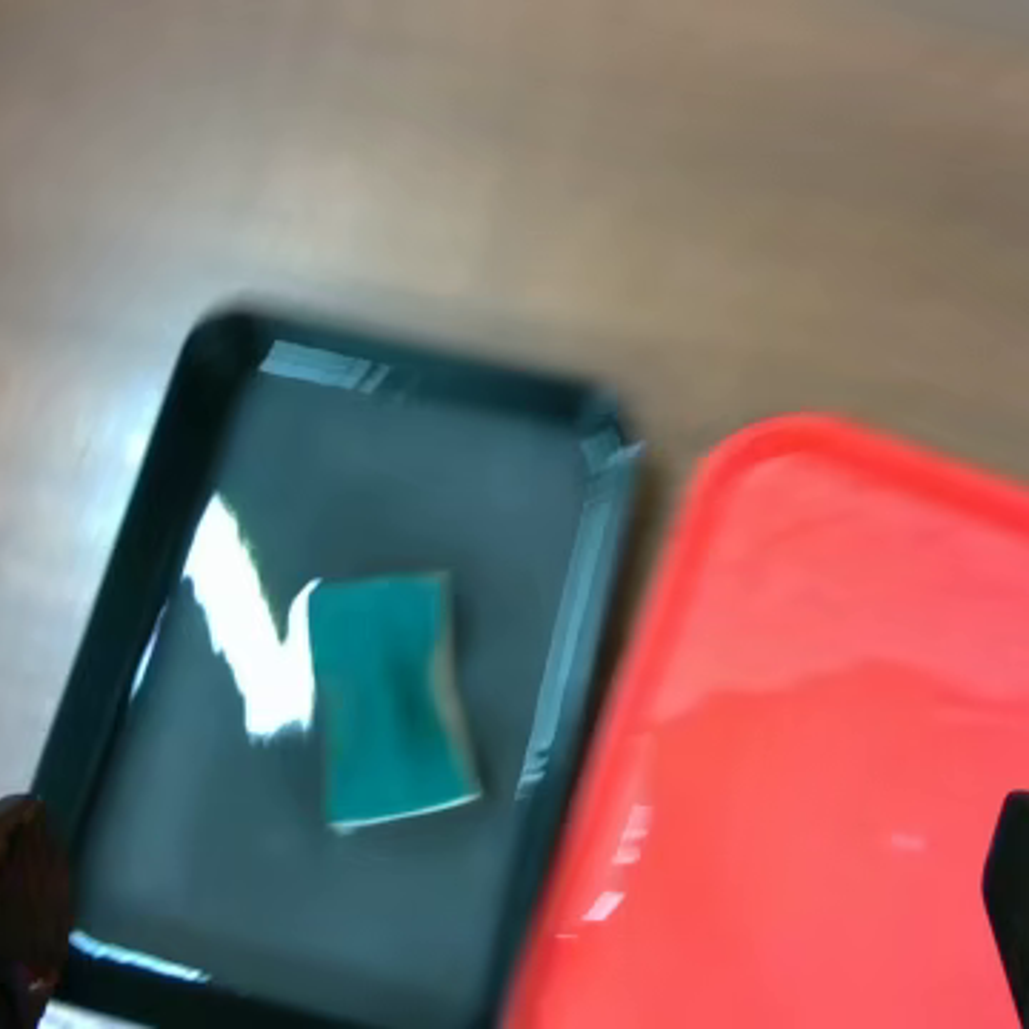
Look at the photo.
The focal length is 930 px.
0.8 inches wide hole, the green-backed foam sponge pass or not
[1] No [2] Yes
1
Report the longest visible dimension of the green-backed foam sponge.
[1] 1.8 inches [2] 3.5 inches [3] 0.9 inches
2
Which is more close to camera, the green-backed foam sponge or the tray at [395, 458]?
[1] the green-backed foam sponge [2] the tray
1
